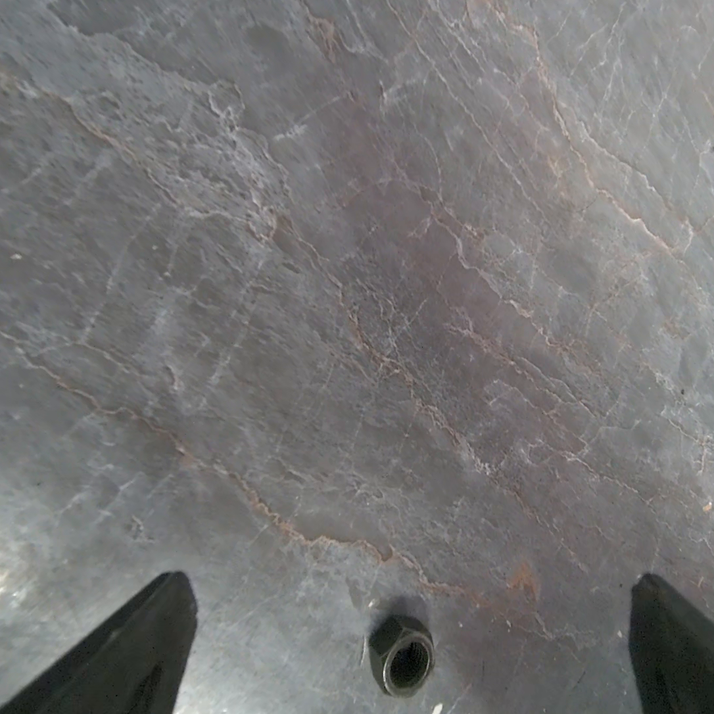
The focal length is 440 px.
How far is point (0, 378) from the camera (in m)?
0.113
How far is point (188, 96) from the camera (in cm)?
13.3
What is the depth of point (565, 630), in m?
0.204
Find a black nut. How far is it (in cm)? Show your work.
Pixel: (400, 643)
Endpoints: (369, 655), (433, 655)
Size in the image = 433 − 369 = 64 px
True size ≈ 2.3 cm
Depth = focal length × true size / size in the image = 440 × 2.3 / 64 = 15.8 cm
